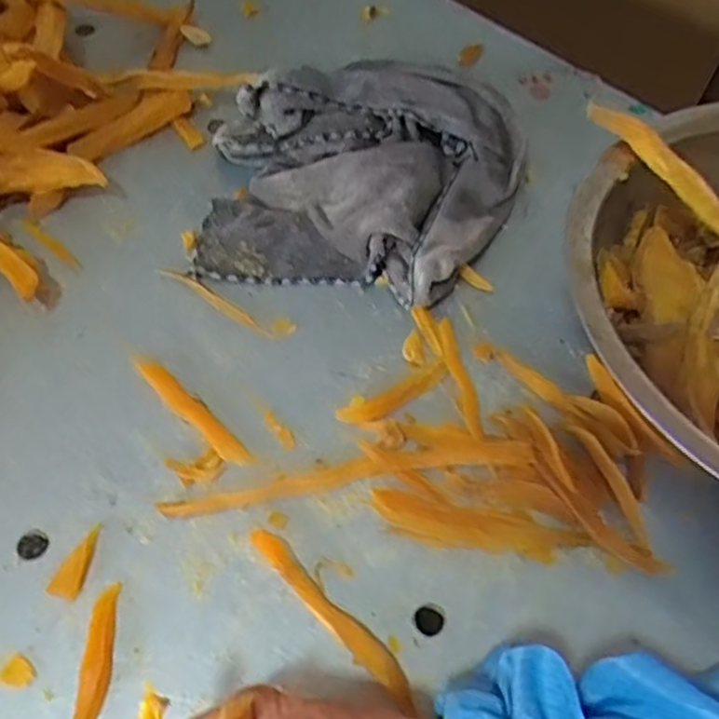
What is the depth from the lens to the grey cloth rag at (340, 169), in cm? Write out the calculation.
Edges: (213, 143), (525, 145)
Physical size across the view ≈ 21.1 cm
Apparent size = √((525 - 213)² + (145 - 143)²) = 312 px
Focal length ≈ 720 px
Distance = focal length × physical size / apparent size = 720 × 21.1 / 312 = 48.7 cm
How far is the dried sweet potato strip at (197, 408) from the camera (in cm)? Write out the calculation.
Edges: (136, 358), (247, 464)
Physical size across the view ≈ 8.6 cm
Apparent size = √((247 - 136)² + (464 - 358)²) = 153 px
Distance = focal length × physical size / apparent size = 720 × 8.6 / 153 = 40.5 cm
